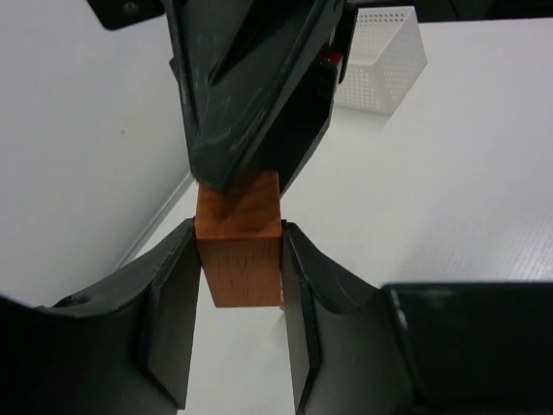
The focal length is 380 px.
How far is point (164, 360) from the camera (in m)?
0.087
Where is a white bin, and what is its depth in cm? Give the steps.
Position in the image: (386, 56)
Edge pixels: (371, 110), (401, 7)
Span in pixels = sqrt((401 - 371)^2 + (110 - 7)^2) = 107 px
Physical span ≈ 15.7 cm
Distance = focal length * physical span / span in pixels = 380 * 15.7 / 107 = 55.8 cm
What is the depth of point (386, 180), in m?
0.516
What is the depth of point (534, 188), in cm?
41.5
